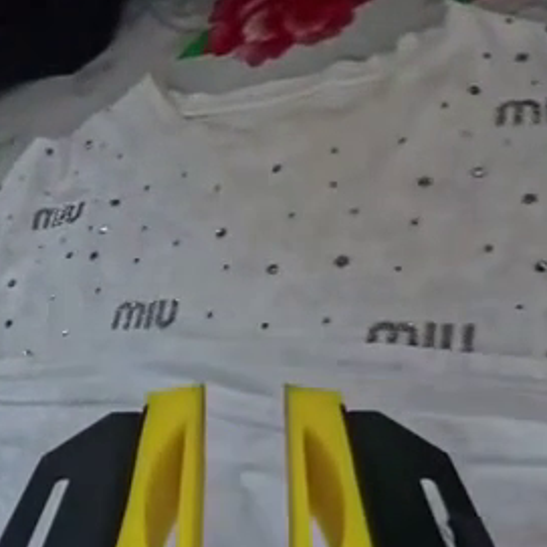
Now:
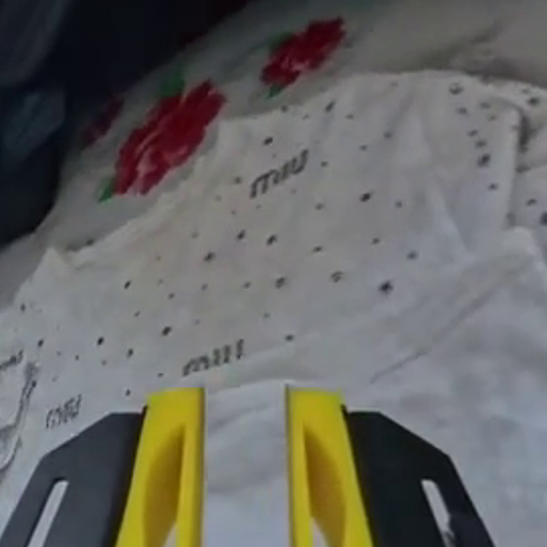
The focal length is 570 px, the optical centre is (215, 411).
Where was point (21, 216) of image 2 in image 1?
[57, 51]
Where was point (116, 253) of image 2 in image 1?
[207, 131]
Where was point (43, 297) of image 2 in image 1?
[86, 160]
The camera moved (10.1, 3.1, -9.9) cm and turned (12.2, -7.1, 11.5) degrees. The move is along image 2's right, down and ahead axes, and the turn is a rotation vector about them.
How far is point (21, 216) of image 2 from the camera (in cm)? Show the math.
Match in image 1: (57, 51)
Lens distortion: too large to triangulate
Estimated depth: about 68.3 cm
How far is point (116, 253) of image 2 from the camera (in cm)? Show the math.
Match in image 1: (207, 131)
Lens distortion: too large to triangulate
Estimated depth: about 49.9 cm
